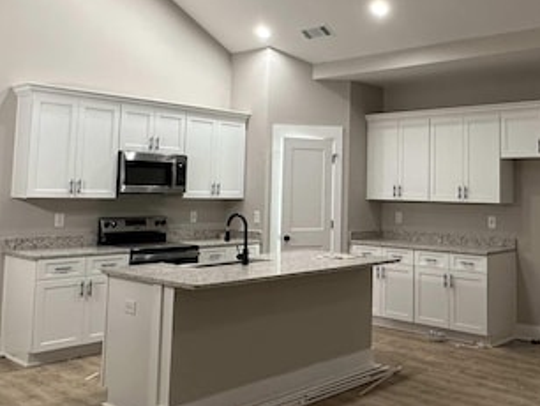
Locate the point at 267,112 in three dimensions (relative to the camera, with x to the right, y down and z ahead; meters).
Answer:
(-0.02, -1.02, 6.89)

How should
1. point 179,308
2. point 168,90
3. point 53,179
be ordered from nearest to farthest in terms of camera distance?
point 179,308, point 53,179, point 168,90

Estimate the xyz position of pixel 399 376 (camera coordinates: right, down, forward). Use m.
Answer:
(1.04, 1.36, 5.00)

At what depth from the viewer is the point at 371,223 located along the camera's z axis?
742 cm

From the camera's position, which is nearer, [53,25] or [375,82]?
[53,25]

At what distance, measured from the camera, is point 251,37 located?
6834mm

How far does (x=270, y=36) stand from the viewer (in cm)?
668

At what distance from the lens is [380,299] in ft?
22.3

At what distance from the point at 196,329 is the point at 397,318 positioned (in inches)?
129

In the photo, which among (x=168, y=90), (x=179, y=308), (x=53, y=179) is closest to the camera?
(x=179, y=308)

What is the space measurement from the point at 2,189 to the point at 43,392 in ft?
6.28

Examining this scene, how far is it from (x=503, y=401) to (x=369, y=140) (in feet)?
11.9

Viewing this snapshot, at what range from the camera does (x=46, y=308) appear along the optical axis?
5418 mm

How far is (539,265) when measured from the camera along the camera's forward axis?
20.0 ft

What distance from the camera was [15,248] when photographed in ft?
19.1

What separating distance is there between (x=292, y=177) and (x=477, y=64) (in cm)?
239

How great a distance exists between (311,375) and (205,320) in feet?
3.61

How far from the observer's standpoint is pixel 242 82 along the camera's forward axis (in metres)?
7.21

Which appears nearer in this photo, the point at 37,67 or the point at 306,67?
the point at 37,67

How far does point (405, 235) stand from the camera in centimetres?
729

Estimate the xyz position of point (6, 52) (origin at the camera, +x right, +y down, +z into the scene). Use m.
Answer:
(-2.35, -1.37, 5.73)

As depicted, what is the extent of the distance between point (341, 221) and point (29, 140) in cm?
336

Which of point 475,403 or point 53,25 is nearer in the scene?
point 475,403
